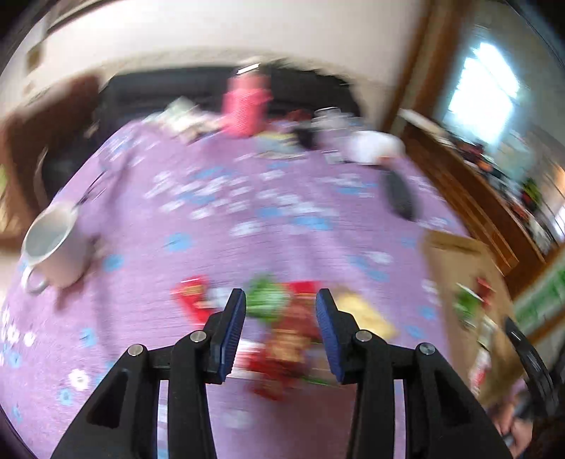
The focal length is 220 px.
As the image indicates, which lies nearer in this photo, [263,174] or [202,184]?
[202,184]

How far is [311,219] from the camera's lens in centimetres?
30.4

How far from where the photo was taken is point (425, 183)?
1.669 ft

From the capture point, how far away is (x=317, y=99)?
123.2cm

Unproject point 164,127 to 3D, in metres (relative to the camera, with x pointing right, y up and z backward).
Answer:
(-0.290, 0.273, -0.430)

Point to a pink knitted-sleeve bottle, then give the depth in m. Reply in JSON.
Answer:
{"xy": [247, 109], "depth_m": 0.411}

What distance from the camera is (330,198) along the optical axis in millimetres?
354

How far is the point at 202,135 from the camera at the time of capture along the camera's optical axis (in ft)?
1.395

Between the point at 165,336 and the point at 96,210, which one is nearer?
the point at 165,336

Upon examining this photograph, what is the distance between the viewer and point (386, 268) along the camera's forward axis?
276 millimetres

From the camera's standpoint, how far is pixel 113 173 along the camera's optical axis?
0.281 metres

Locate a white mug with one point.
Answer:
[53, 247]

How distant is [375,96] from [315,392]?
201.4 cm

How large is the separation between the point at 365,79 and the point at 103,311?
1987 mm

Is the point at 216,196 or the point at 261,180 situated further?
the point at 261,180

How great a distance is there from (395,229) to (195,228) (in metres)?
0.315

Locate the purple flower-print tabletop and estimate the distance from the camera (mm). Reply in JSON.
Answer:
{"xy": [275, 219], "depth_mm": 291}

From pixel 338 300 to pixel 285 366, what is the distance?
0.100 meters

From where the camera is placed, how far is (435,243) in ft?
1.033

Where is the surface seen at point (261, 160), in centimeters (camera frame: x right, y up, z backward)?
(-3.7, 14.4, -39.1)
